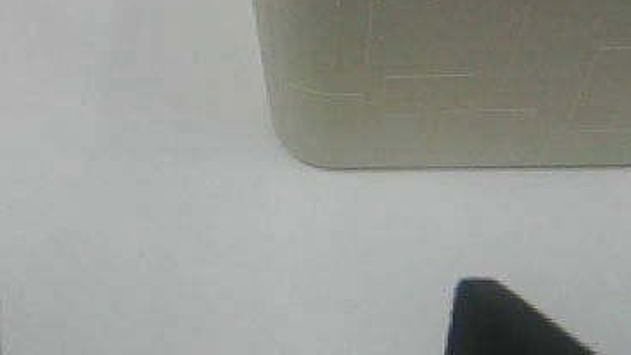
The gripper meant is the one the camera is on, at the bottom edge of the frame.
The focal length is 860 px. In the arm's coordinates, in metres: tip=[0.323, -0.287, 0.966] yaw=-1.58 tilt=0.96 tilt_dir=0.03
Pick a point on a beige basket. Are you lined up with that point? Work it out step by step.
Beige basket: pixel (479, 26)
Where the gripper would land, going straight down: below the picture
Gap right in the picture ≈ 0.099 m
Gap up in the picture ≈ 0.177 m
Picture right, in the arm's axes = (cos(yaw), sin(yaw)) = (cos(-1.58), sin(-1.58)) = (-0.009, -1.000)
Picture up, in the arm's axes = (-sin(yaw), cos(yaw)) = (1.000, -0.009)
Move = gap right × picture right + gap up × picture up = 0.099 × (-0.009, -1.000) + 0.177 × (1.000, -0.009) = (0.176, -0.101) m
New position = tip + move = (0.323, -0.287) + (0.176, -0.101) = (0.499, -0.388) m
Length of the move = √(0.176² + (-0.101)²) = 0.203 m
Lined up (within 0.02 m)? 0.203 ≥ 0.02, so no
